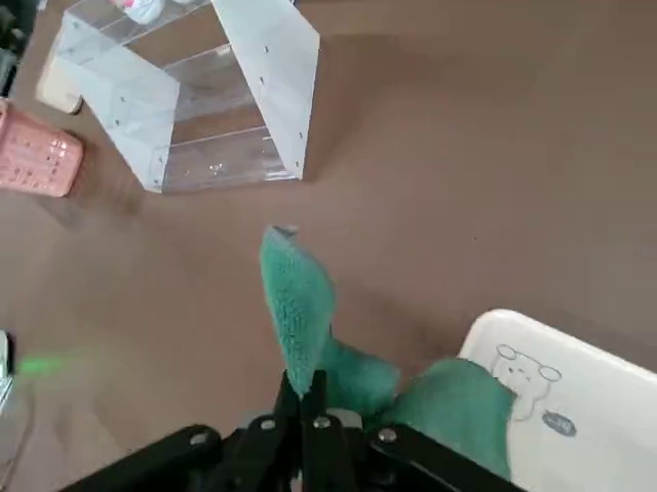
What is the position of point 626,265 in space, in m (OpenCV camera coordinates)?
(0.272, 0.017, 0.360)

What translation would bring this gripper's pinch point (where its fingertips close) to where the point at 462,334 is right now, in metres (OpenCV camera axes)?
(0.151, 0.039, 0.270)

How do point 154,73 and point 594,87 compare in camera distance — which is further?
point 154,73

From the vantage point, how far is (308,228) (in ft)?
1.84

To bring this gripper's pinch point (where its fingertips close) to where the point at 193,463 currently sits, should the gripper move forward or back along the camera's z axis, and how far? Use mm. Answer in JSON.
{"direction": "back", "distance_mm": 60}

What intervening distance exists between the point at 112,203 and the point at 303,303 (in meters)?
0.85

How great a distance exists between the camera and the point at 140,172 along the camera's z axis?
728 mm

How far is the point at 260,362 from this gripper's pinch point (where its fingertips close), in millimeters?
434

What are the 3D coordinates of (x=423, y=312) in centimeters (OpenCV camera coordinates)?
(10.7, 7.3, 45.3)

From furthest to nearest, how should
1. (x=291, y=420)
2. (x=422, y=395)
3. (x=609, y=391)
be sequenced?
(x=609, y=391) > (x=422, y=395) > (x=291, y=420)

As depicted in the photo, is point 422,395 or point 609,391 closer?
point 422,395

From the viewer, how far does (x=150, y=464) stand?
0.297ft

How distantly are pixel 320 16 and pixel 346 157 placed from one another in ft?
0.83

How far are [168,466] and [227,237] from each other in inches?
22.66

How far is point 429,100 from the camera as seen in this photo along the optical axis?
0.50 m

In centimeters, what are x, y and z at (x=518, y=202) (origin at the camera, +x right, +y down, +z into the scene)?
(20.0, -4.8, 42.0)

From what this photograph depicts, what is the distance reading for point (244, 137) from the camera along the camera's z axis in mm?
664

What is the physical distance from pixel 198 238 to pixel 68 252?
454 millimetres

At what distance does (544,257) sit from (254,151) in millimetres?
452

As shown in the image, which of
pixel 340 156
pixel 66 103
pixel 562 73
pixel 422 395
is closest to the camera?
pixel 422 395

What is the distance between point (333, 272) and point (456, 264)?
0.16 metres

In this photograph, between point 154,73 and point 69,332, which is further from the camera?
point 69,332

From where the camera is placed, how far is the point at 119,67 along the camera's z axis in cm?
69.1

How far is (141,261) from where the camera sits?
2.501ft

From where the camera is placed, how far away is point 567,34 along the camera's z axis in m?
0.42

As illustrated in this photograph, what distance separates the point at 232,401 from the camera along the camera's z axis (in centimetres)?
58.1

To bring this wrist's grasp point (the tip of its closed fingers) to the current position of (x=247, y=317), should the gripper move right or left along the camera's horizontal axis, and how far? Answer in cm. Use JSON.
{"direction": "left", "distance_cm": 11.4}
